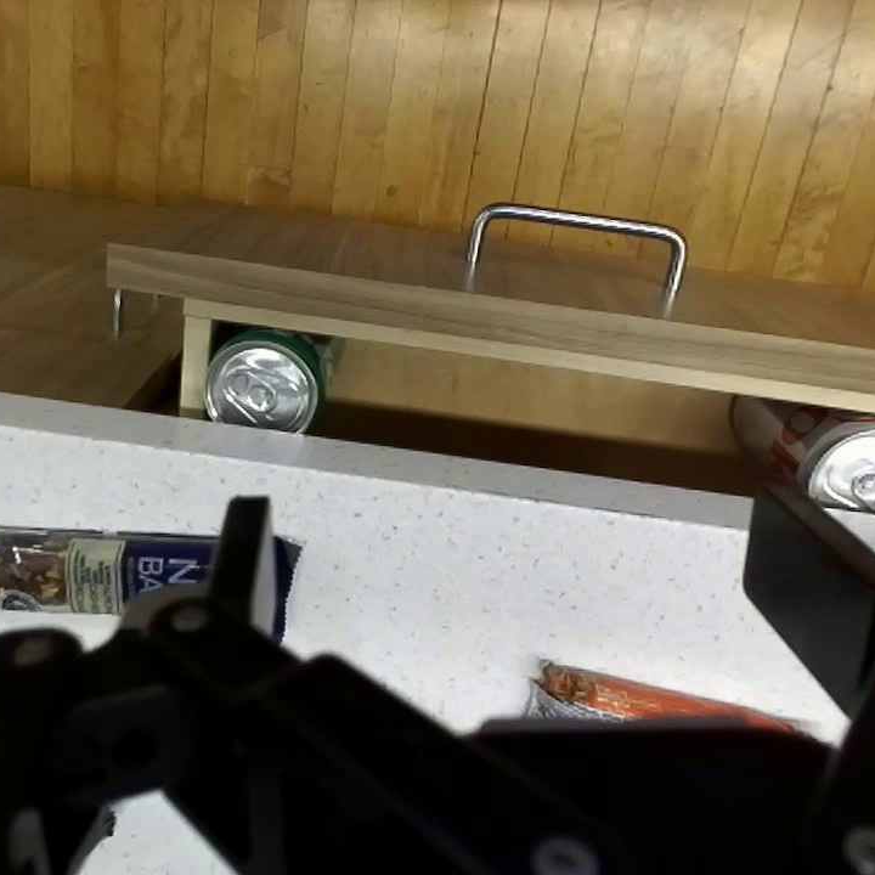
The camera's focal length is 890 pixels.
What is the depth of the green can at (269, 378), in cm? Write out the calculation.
True span: about 5.6 cm
Edges: (207, 370), (326, 387)
Apparent span = sqrt((326 - 207)^2 + (387 - 370)^2) = 120 px
Depth = focal length * true span / apparent span = 890 * 5.6 / 120 = 41.5 cm
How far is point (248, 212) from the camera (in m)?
0.498
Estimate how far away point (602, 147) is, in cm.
111.7
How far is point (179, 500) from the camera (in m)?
0.377
